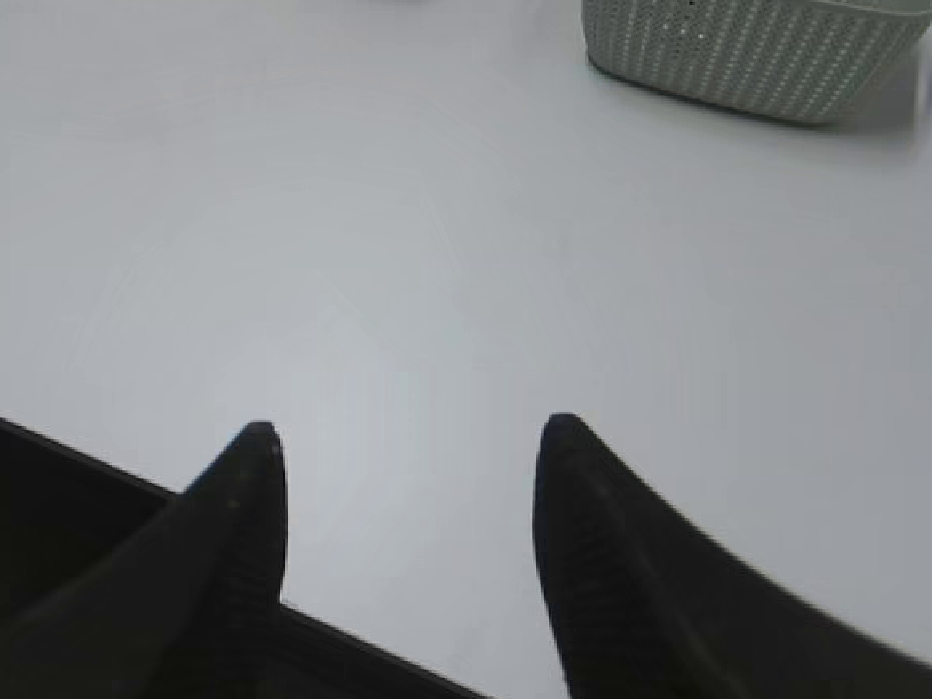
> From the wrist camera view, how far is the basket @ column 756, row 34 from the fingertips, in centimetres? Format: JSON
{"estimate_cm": 40.4}
